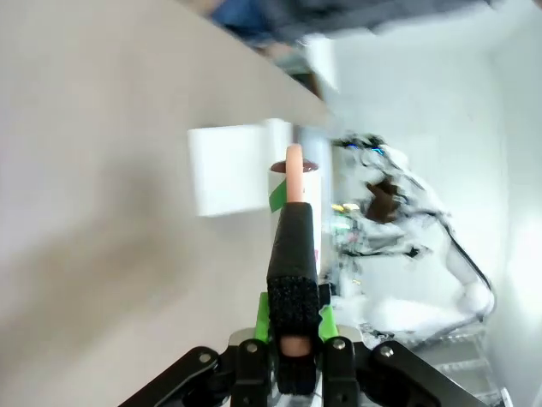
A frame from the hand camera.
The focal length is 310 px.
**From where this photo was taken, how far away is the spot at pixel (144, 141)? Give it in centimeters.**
27.5

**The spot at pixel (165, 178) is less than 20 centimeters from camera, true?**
no

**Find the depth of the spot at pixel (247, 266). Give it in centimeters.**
47.6

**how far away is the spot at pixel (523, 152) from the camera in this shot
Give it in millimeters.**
2487

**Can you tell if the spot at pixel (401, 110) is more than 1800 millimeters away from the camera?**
yes

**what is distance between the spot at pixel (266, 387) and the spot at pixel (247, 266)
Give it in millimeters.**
401

